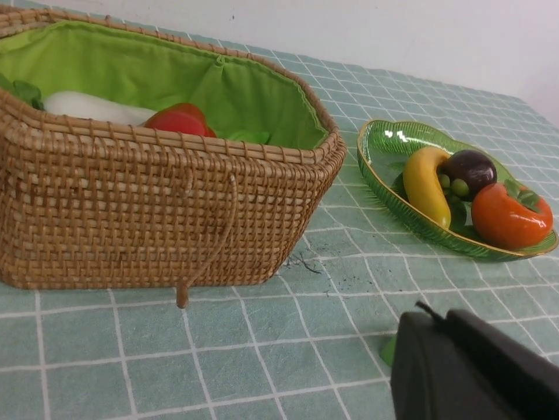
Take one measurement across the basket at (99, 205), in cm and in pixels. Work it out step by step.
Physical span ≈ 19.9 cm
Edges: (126, 287), (157, 32)
Apparent span = √((157 - 126)² + (287 - 32)²) = 257 px
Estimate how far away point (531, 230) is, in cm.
53.9
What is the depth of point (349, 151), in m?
0.647
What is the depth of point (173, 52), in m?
0.423
